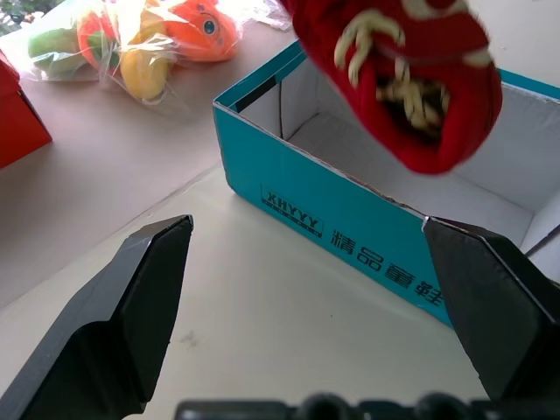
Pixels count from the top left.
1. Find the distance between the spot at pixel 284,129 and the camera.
about 29.4 cm
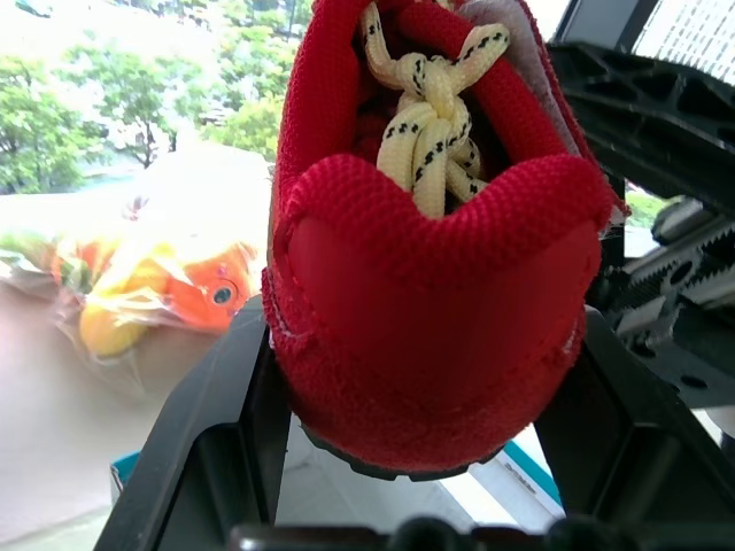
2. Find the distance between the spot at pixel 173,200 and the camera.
about 37.1 cm
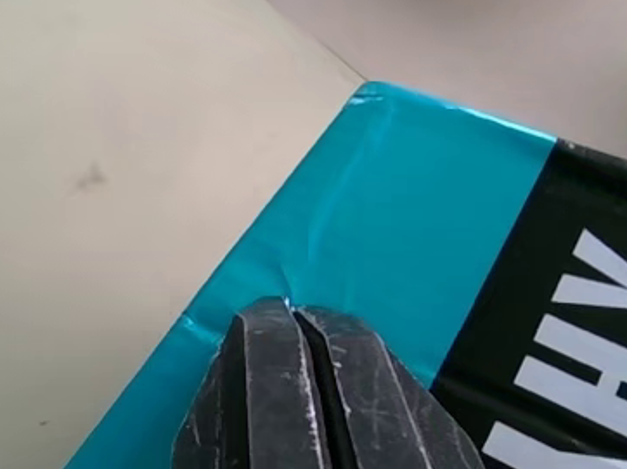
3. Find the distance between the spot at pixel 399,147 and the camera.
about 13.2 cm
